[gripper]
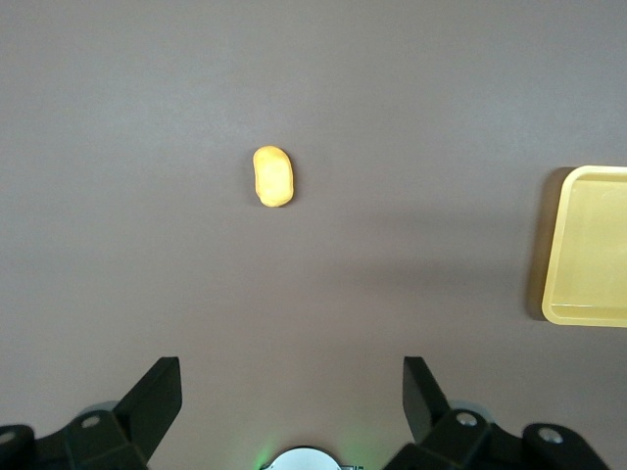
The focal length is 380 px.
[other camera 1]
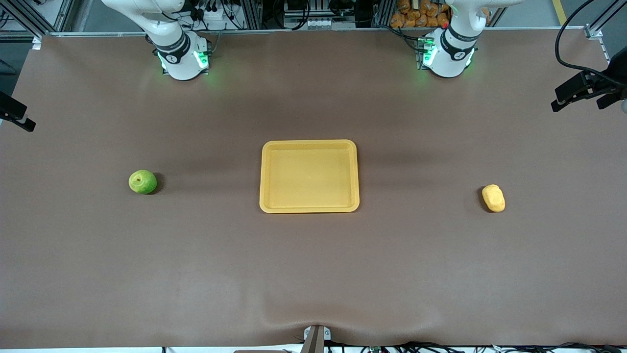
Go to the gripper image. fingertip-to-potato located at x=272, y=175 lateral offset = Left by 5 cm.
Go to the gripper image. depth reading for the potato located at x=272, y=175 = 56 cm.
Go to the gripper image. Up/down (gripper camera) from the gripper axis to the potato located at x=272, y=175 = Up.
